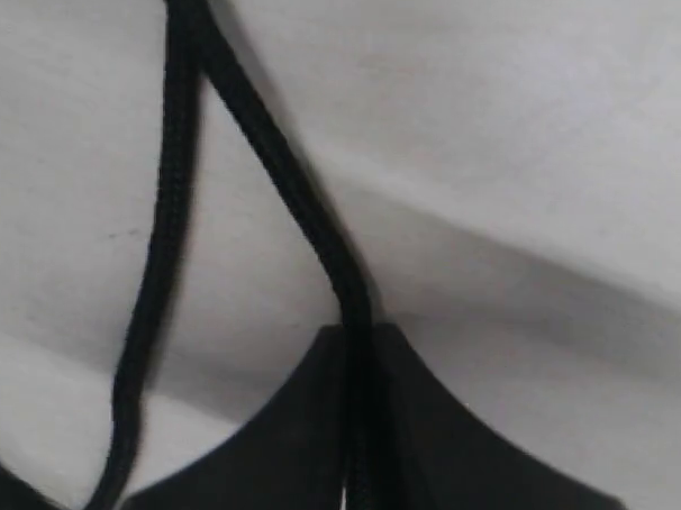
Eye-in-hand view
### Please determine how far apart pixel column 361, row 338 and pixel column 89, row 327 are. Use cm. No need to be exact. Leave out the unit.
7

### Please determine how far apart pixel column 262, row 33 and pixel column 678, row 446 are. Use cm. No need to be exact. Leave out the unit.
13

### Please determine how far apart pixel column 44, row 317 and pixel column 518, row 136 are. Use cm. No need to be exact. Leave out the unit.
12

### If you measured from the camera, would pixel column 518, row 136 or pixel column 44, row 317 be closer?
pixel column 518, row 136

